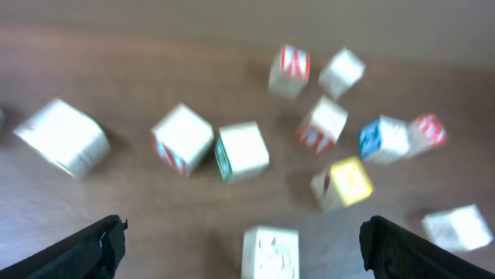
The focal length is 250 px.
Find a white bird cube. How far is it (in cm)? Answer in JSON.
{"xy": [182, 131], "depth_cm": 17.5}
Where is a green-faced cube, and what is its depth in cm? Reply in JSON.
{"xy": [241, 151], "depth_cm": 18.1}
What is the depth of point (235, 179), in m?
0.197
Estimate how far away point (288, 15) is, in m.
0.249
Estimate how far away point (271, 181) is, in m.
0.211
